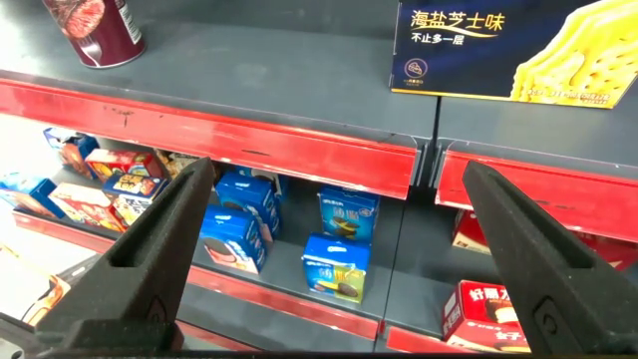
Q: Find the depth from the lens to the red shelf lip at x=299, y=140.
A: 10.4 in
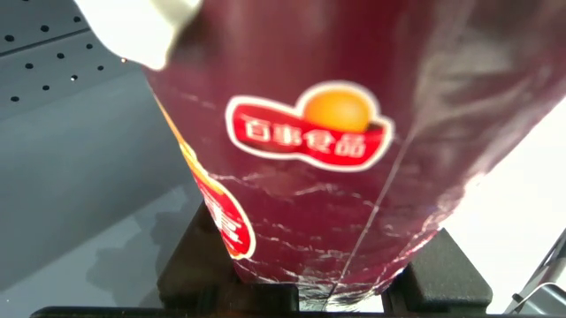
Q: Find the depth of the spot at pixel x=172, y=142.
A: 10.9 in
